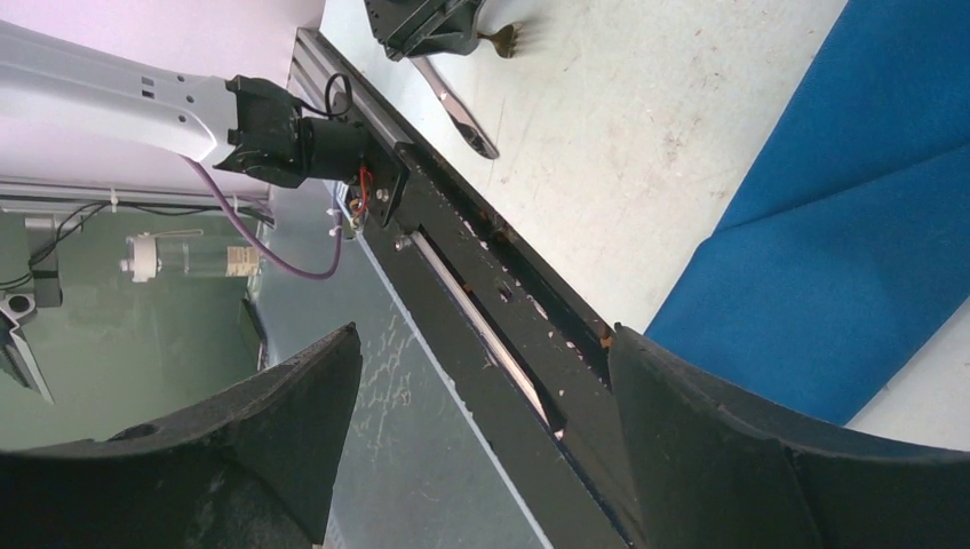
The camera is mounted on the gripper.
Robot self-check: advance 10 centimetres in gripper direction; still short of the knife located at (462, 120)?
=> Yes.
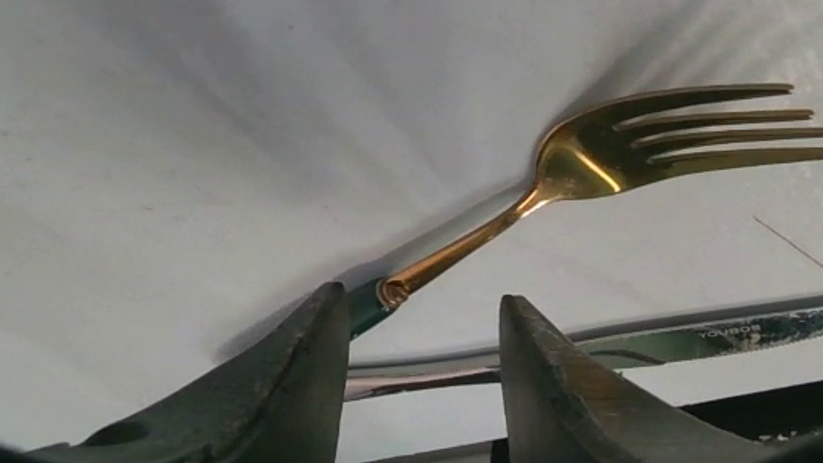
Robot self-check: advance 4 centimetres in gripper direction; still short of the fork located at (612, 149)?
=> No.
